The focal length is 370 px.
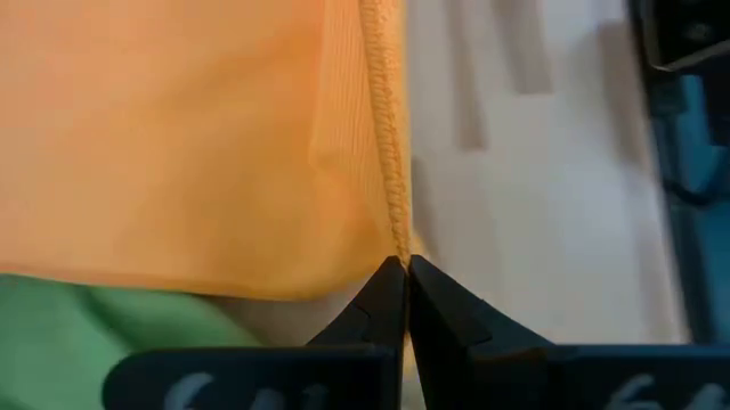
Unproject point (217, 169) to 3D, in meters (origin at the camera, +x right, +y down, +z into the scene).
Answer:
(-0.067, -0.018, 0.163)

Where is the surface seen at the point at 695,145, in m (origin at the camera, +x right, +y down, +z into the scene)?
(0.180, -0.035, 0.201)

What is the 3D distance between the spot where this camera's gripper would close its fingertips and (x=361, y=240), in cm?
4.7

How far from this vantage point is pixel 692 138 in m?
0.20

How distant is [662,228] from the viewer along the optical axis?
0.20 m

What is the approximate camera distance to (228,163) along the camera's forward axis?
0.16 meters

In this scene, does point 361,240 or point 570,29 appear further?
point 570,29

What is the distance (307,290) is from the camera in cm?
16.0

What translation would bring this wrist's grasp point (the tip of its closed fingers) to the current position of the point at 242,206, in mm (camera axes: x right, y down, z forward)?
(-66, -20, 54)

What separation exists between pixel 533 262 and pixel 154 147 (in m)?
0.19

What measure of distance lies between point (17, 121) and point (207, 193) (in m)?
0.08

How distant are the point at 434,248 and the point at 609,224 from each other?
0.10m

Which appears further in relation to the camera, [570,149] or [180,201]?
[570,149]

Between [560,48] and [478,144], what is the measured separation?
6.9cm

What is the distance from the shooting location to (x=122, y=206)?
15.7 cm

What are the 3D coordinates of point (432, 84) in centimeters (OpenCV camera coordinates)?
(3.1, -6.1, 17.9)

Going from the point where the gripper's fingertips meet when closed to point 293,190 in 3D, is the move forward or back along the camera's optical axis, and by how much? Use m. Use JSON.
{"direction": "forward", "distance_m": 0.054}

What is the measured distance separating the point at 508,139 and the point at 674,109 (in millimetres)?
100

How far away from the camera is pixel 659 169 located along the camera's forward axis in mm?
198

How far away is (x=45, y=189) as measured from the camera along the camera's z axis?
0.498ft

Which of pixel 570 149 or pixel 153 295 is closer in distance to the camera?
pixel 153 295

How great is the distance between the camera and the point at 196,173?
6.39 inches

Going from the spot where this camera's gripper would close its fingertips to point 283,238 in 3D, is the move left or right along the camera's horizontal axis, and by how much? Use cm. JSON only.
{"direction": "left", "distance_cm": 4.7}

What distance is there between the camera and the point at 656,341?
0.646 ft
